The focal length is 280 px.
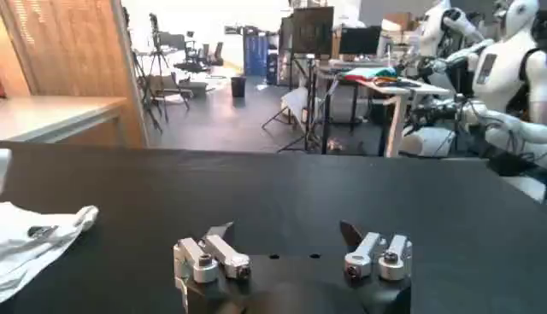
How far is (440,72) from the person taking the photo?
2.237m

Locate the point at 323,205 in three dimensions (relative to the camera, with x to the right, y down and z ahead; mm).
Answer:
(79, 73, 457)

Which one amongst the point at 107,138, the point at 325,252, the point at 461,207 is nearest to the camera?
the point at 325,252

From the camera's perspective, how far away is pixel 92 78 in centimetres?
139.0

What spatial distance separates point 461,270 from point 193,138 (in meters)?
3.247

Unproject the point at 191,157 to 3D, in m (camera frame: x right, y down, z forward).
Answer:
(-0.190, -0.008, 0.633)

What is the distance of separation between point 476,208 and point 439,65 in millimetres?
2212

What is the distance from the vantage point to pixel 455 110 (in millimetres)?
1374

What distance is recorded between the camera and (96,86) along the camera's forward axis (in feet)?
4.595

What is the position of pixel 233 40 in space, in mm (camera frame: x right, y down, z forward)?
(-879, -2536, 5854)

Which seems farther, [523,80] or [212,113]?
[212,113]

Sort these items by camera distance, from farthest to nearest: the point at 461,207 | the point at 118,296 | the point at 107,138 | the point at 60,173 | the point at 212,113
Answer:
the point at 212,113 → the point at 107,138 → the point at 60,173 → the point at 461,207 → the point at 118,296

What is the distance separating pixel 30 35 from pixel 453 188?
185.4cm

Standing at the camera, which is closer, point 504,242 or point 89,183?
point 504,242

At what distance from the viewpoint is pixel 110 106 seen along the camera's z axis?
118.8 centimetres

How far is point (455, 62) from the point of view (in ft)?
7.045

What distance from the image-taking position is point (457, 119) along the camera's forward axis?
138.1 cm

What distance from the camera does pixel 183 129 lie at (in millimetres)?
3594

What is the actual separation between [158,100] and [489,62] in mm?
4324

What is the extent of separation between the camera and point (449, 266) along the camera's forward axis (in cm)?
33.4

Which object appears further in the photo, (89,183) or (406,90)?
(406,90)

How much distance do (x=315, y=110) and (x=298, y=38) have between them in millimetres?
708

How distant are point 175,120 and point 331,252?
12.933 ft
